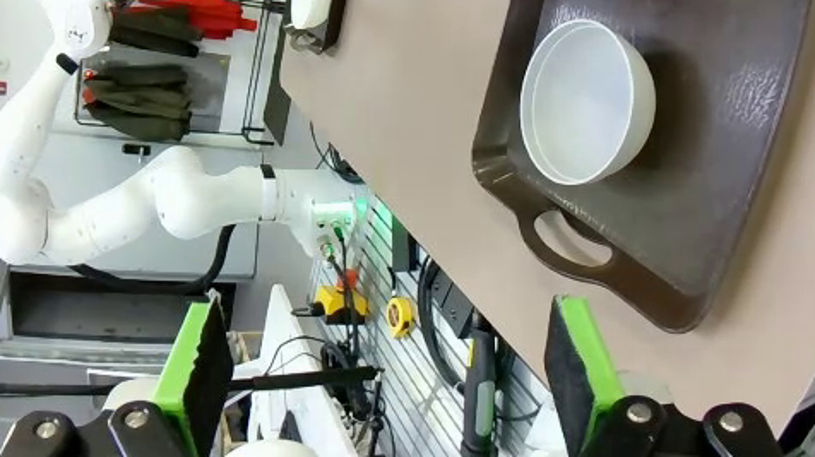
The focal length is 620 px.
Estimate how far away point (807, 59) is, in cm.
29.2
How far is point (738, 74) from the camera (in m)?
0.338
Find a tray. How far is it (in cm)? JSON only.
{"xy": [714, 16], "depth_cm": 35.7}
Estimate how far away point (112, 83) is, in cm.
422.0
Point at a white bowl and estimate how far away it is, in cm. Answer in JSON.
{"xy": [588, 86], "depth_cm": 44.4}
